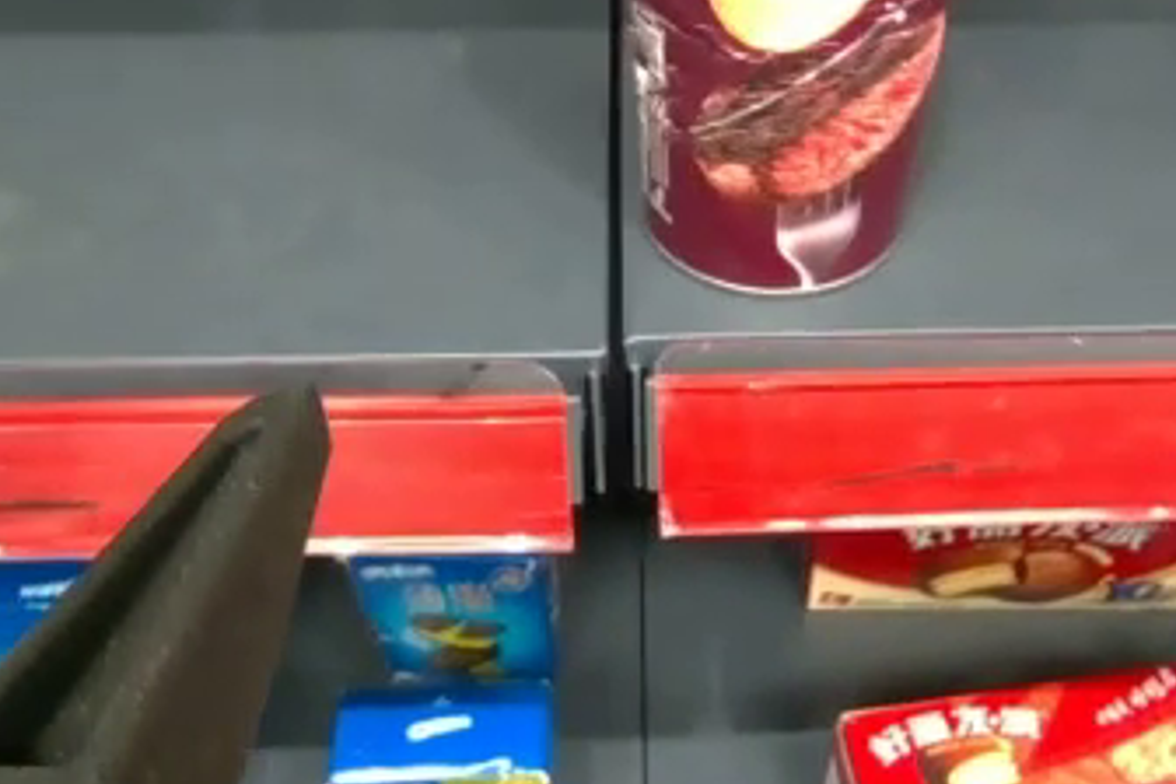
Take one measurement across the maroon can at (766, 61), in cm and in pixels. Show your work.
Real size: about 6.4 cm
Endpoints: (635, 61), (936, 61)
Size in pixels = 936 - 635 = 301 px
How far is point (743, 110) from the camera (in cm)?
23.8
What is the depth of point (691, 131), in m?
0.249
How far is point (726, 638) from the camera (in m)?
0.651
